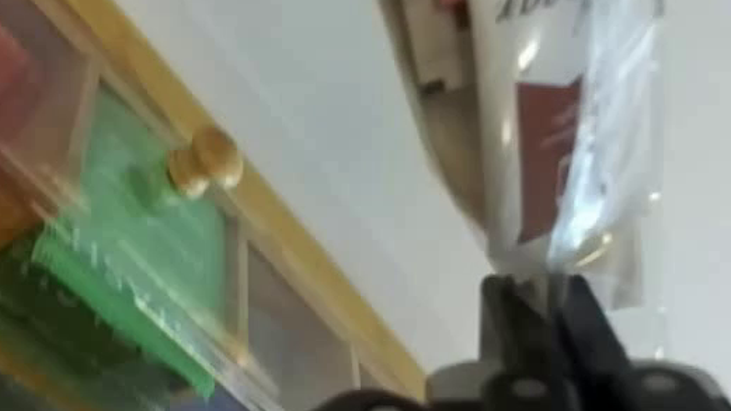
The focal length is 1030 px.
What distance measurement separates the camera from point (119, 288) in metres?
0.24

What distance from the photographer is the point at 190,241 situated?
0.949ft

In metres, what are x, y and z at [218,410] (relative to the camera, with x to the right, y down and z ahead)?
(-0.039, 0.055, 0.273)

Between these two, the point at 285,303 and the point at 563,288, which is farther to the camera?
the point at 285,303

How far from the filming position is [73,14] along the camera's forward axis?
0.28 metres

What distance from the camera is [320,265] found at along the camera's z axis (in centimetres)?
36.4

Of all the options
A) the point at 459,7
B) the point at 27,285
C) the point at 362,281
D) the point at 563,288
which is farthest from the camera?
the point at 362,281

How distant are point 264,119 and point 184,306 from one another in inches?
3.10

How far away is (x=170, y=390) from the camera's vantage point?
26.4 centimetres

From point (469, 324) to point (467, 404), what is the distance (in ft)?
0.86

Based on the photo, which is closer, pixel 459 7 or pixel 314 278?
pixel 459 7

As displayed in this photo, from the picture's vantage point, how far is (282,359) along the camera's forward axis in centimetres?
31.1

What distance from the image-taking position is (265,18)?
0.987 ft

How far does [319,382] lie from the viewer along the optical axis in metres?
0.33

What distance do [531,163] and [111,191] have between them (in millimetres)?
152

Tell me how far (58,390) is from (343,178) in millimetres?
121

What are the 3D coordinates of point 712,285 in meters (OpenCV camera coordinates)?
(0.130, 0.030, 0.387)

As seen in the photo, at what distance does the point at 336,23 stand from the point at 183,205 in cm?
7.0

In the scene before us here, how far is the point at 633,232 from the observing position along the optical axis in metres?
0.16

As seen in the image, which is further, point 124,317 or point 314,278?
point 314,278

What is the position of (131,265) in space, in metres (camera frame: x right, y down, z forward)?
(-0.058, 0.015, 0.255)

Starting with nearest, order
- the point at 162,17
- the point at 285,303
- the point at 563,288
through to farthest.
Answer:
the point at 563,288
the point at 162,17
the point at 285,303

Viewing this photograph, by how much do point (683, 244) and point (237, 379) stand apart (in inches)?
7.13
